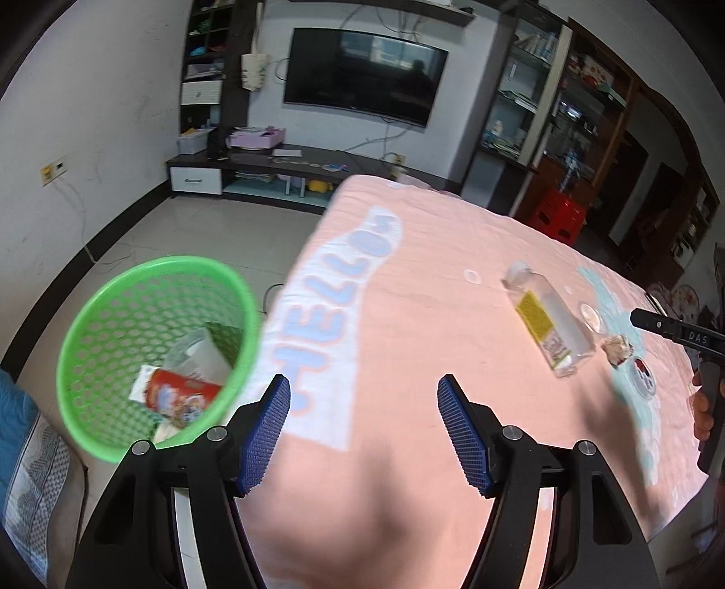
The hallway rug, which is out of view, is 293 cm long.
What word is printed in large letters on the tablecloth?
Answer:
The tablecloth has the word "HELLO" printed on it.
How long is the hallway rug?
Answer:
293 cm
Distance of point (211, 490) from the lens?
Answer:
About 5.0 cm.
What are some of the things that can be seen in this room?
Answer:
A basket, a bottle, a television, a table with a cloth, shelves and a red stool
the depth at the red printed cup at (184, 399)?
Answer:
About 26.8 cm.
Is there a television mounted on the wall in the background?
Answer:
Yes, a flat-screen television is mounted on the far wall.
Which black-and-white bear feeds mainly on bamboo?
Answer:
The giant panda
